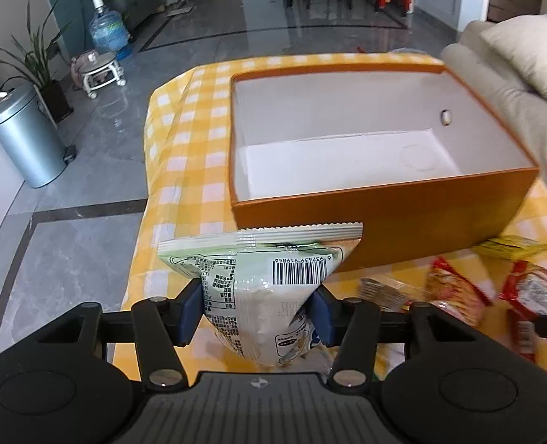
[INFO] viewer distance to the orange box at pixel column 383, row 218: 9.5 in
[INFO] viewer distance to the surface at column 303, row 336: 5.6 in
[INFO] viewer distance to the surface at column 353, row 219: 9.4 in
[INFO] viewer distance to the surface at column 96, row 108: 55.8 in
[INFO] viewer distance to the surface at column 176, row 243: 5.9 in
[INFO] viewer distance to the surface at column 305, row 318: 5.4 in
